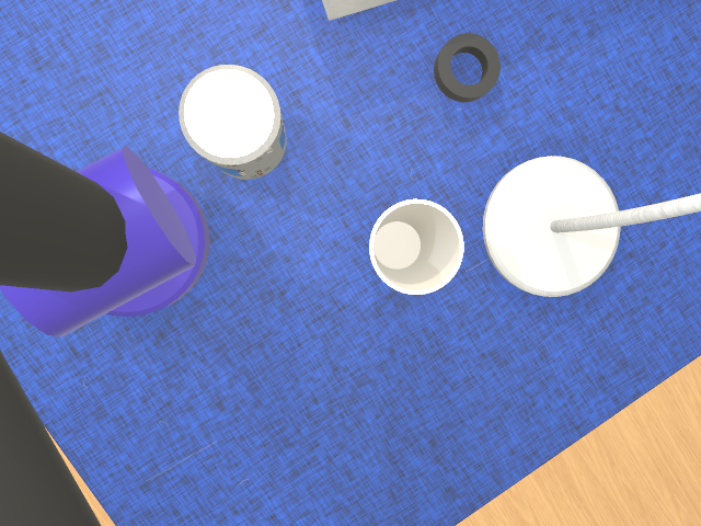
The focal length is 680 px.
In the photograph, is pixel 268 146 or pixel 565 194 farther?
pixel 565 194

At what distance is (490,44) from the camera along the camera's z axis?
1.844 feet

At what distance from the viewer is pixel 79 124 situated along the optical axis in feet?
1.85

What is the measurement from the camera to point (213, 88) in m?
0.45

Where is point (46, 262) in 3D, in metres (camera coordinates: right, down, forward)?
(-0.145, 0.000, 0.335)

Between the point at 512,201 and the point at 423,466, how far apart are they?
0.24 m

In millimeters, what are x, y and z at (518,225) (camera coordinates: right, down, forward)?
(144, -32, 570)

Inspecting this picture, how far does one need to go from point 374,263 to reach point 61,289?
0.20 metres

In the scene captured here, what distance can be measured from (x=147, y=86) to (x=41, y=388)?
261mm

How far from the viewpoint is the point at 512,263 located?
57.1 cm

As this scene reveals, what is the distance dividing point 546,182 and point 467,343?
155mm

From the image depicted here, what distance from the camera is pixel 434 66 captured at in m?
0.58

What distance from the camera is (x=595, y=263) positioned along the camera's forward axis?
57.5 centimetres

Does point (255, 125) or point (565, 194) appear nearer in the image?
point (255, 125)

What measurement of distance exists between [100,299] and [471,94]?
0.33 m

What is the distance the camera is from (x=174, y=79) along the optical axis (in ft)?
1.86

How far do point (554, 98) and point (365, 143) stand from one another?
0.567 ft

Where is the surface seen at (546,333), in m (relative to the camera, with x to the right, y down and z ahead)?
(0.175, 0.063, 0.594)

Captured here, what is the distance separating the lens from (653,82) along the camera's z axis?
1.939 ft

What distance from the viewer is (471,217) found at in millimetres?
586
